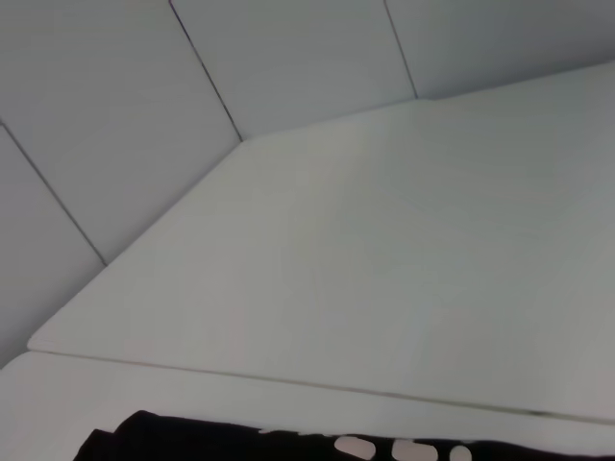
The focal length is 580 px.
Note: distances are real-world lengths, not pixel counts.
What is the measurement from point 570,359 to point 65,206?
2.403 feet

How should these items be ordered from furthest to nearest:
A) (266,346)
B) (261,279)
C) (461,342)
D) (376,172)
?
(376,172), (261,279), (266,346), (461,342)

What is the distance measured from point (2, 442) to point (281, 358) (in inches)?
12.76

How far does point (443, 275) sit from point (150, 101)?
0.656 metres

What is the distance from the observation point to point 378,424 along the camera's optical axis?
1.381 feet

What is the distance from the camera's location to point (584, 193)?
0.547m

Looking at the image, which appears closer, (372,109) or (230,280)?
(230,280)

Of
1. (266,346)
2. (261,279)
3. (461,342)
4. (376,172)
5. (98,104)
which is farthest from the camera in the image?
(98,104)

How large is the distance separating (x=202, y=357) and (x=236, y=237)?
0.239 m

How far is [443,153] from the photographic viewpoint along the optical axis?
0.740 metres

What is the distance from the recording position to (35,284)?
0.838 metres

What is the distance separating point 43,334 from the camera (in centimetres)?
79.5

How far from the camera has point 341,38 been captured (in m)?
0.918

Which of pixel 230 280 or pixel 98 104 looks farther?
pixel 98 104

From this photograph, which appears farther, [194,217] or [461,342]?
[194,217]

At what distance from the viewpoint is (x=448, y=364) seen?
44.2cm

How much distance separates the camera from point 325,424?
0.444 m

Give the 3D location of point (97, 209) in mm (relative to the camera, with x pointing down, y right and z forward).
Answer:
(-35, -336, 913)

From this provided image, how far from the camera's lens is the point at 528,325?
440 mm

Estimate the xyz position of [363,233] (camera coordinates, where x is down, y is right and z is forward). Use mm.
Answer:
(2, 57, 656)

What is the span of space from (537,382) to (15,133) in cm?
74.7

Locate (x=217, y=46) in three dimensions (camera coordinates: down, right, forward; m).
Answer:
(-0.328, -0.168, 1.031)

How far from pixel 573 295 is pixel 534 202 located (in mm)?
146
